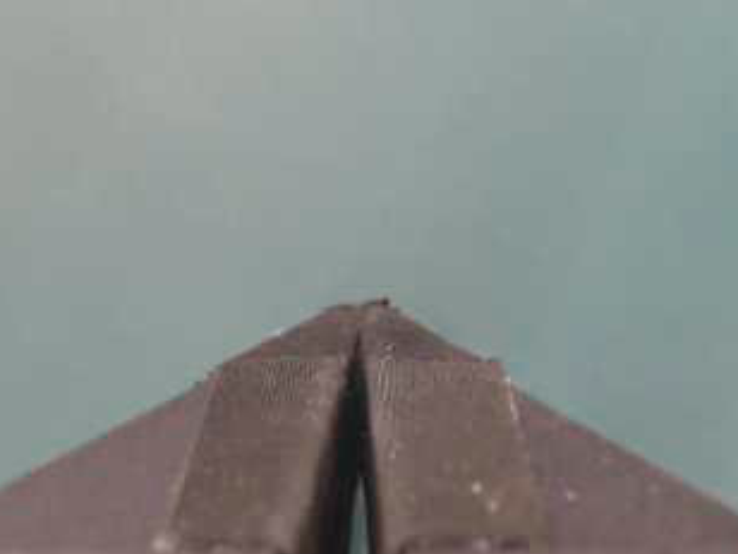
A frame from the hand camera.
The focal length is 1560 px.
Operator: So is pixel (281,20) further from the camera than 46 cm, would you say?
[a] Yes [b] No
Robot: [b]
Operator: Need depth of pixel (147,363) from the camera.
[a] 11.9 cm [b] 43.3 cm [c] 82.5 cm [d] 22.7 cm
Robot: [d]
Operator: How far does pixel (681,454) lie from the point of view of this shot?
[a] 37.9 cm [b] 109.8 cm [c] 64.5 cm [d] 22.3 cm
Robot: [d]
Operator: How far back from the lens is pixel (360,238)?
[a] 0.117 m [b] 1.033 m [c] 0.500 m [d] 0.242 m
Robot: [d]
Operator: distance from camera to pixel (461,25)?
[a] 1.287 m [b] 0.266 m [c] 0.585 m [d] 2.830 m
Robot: [b]
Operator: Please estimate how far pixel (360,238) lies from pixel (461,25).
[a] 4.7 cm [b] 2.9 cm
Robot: [a]
